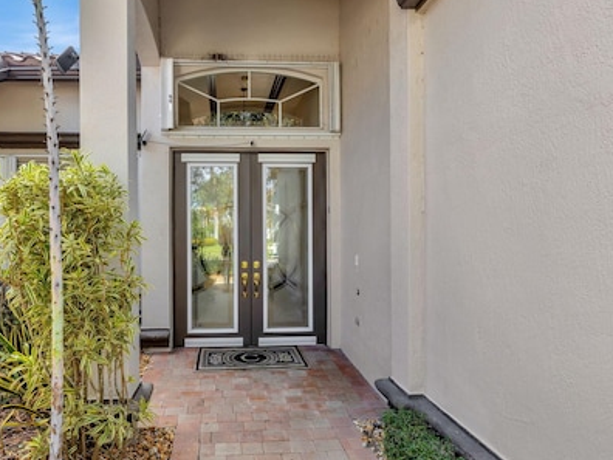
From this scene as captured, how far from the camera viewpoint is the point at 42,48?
81.9 inches

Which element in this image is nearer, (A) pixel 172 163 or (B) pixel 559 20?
(B) pixel 559 20

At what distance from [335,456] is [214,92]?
5.22m

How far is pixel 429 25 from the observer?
12.7 feet

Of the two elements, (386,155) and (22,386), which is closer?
(22,386)

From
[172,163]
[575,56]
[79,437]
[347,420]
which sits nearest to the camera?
[575,56]

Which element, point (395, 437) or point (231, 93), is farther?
point (231, 93)

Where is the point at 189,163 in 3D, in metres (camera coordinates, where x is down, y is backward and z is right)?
(-1.03, -6.47, -1.82)

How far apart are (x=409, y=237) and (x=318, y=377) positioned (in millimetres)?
2445

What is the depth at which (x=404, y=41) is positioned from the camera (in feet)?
13.2

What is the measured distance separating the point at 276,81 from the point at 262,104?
406 millimetres

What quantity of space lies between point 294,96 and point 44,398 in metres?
5.33

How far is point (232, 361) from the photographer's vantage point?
5889 mm

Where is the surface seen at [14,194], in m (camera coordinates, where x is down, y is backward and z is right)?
(-0.24, -2.66, -1.95)

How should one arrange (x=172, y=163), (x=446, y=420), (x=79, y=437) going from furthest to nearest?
1. (x=172, y=163)
2. (x=446, y=420)
3. (x=79, y=437)

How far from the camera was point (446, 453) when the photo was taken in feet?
10.0

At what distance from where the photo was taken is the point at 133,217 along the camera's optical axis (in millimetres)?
3565

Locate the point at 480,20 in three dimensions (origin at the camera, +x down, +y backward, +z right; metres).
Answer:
(-1.42, -3.12, 1.16)

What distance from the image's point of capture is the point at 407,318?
3966mm

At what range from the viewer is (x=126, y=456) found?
313 cm

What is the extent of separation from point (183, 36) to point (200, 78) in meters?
0.63

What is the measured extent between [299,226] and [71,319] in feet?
14.4

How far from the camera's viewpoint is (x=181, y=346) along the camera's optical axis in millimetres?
6421
